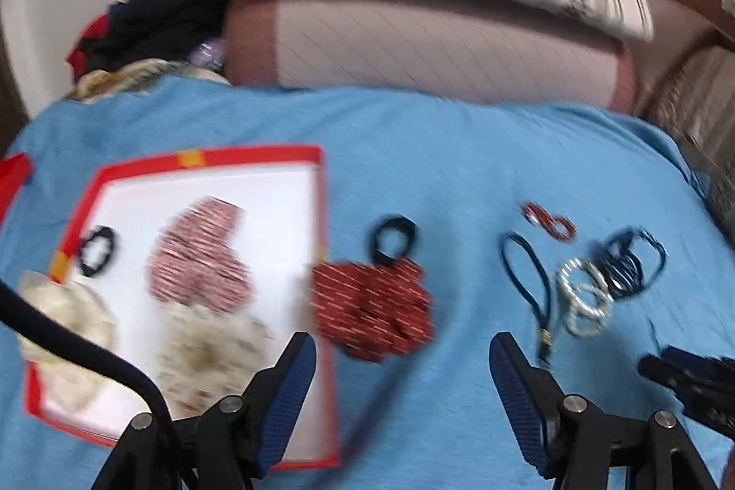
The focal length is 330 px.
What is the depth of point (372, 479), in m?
0.17
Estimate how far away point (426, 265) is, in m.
0.27
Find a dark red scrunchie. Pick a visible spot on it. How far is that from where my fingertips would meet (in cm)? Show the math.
Where the fingertips would meet: at (403, 340), depth ≈ 13.1 cm
Dark red scrunchie: at (375, 310), depth ≈ 21.0 cm
Ahead = object depth - fingertip depth = 21.0 - 13.1 = 7.9 cm
Right of the fingertips ≈ -1.8 cm
Down from the fingertips ≈ 0.1 cm
Straight-line distance = √(ahead² + right² + down²) = √(7.9² + (-1.8)² + 0.1²) = 8.1 cm
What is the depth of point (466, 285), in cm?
25.1
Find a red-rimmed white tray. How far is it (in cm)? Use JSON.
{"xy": [310, 215], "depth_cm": 27.1}
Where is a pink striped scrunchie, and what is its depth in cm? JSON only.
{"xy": [201, 255], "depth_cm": 20.2}
